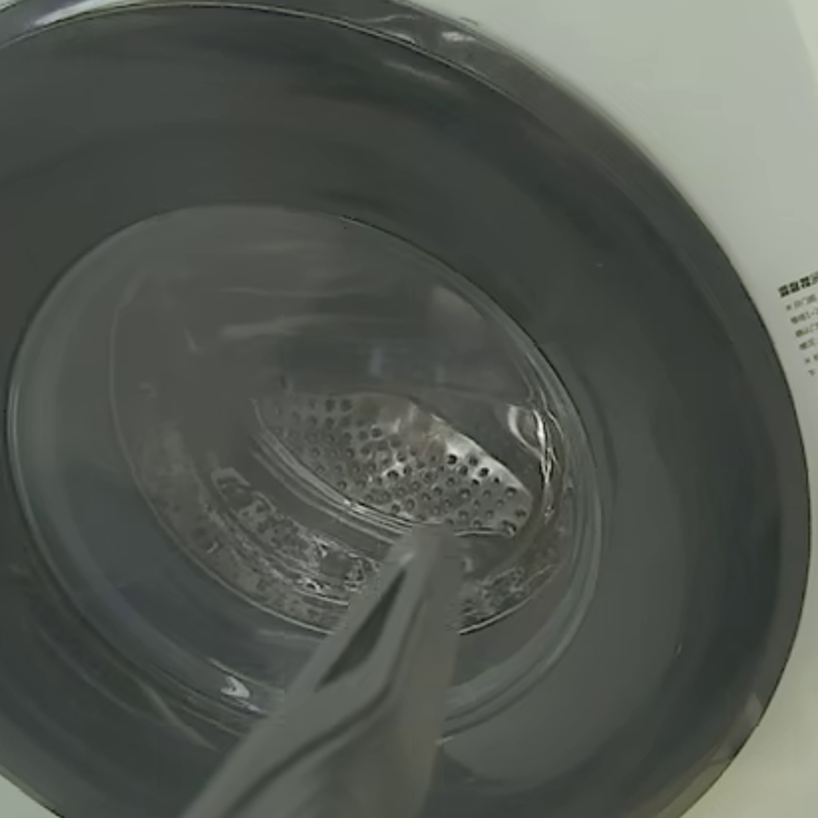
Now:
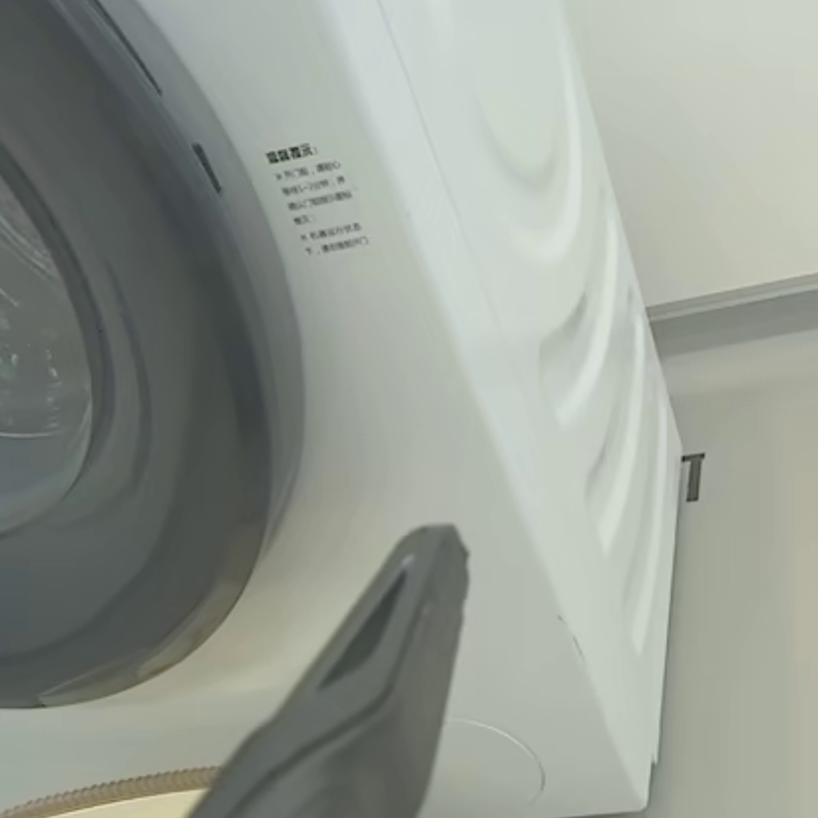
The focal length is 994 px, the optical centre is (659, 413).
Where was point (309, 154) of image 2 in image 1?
[817, 281]
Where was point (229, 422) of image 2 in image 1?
[766, 544]
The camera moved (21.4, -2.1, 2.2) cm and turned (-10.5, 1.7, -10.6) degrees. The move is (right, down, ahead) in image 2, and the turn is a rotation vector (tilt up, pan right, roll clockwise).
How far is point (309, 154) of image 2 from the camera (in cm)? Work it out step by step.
Same point in image 1: (817, 281)
Lens distortion: small
With the camera's turn undone = (817, 281) rotated by (10.5, -1.7, 10.6) degrees = (832, 121)
Shift in x = 832 - 309 = 523 px
Pixels from centre = 832 - 659 = 173 px
Depth = (focal length × move right - pixels from centre × move ahead) / shift = (994 × 21.4 - 173 × 2.2) / 523 = (21271.6 - 380.6) / 523 = 20891 / 523 = 39.9 cm
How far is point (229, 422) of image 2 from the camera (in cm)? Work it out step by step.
Same point in image 1: (766, 544)
Lens distortion: small
With the camera's turn undone = (766, 544) rotated by (10.5, -1.7, 10.6) degrees = (727, 376)
Shift in x = 727 - 229 = 498 px
Pixels from centre = 727 - 659 = 68 px
Depth = (focal length × move right - pixels from centre × move ahead) / shift = (994 × 21.4 - 68 × 2.2) / 498 = (21271.6 - 149.6) / 498 = 21122 / 498 = 42.4 cm
